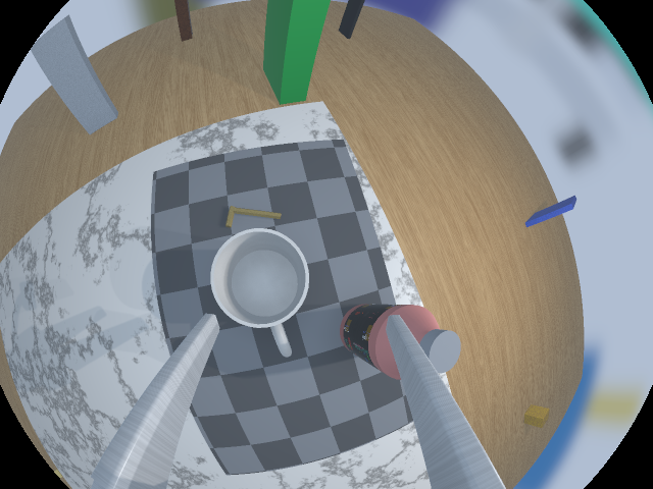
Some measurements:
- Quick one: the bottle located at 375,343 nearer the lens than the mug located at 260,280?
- yep
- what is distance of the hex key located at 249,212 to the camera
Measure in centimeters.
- around 25.4cm
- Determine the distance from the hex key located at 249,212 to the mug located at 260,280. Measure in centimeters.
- around 8.3cm
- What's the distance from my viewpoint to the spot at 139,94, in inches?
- around 43.5in
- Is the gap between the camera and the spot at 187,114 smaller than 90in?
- yep
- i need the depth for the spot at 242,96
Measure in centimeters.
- around 128.2cm
